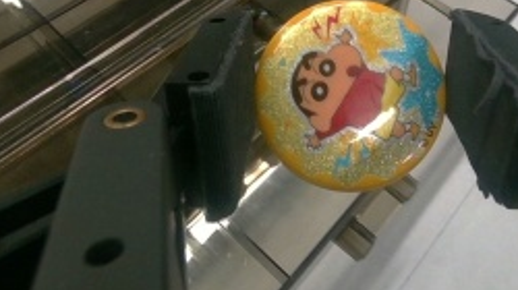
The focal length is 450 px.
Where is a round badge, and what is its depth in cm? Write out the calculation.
Location: (349, 71)
Endpoints: (350, 1), (350, 189)
Apparent size = 189 - 1 = 188 px
Actual size ≈ 3.9 cm
Depth = focal length · actual size / apparent size = 450 · 3.9 / 188 = 9.3 cm
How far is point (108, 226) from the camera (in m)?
0.053
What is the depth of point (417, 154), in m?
0.093
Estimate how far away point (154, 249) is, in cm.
5.1
